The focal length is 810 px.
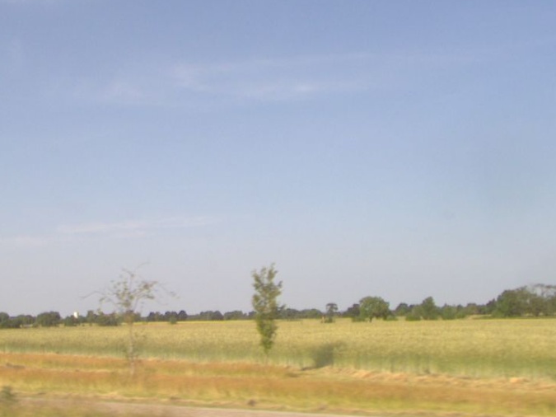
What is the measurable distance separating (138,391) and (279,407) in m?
6.21

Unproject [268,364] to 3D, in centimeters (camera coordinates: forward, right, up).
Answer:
(4246, -48, -785)

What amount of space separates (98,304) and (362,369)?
15727 millimetres

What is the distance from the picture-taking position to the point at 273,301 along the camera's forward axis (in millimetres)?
36144

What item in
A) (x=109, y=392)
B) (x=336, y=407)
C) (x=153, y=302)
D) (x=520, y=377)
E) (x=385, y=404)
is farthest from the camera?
(x=520, y=377)

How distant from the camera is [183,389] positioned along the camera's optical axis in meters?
24.7

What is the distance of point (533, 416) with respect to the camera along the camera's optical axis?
19045mm

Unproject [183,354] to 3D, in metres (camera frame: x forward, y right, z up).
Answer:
(47.85, -5.65, -8.34)

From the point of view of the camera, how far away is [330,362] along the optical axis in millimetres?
39835

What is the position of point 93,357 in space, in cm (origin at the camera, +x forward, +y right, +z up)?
(4934, -1154, -884)

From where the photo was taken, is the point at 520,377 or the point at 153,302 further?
the point at 520,377

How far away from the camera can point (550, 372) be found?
32006 millimetres

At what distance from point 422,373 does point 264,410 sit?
60.5ft

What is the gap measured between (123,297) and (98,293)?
0.87 meters

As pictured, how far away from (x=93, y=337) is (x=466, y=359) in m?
34.9

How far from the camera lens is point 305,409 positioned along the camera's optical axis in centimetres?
2003

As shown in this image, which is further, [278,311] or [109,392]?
[278,311]

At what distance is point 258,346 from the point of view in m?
44.9

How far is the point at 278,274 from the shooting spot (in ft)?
120

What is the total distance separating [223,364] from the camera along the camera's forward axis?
4170 cm

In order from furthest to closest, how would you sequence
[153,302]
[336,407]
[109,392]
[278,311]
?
[278,311]
[153,302]
[109,392]
[336,407]

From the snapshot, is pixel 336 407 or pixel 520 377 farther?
pixel 520 377

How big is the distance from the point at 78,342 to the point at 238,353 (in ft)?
60.1
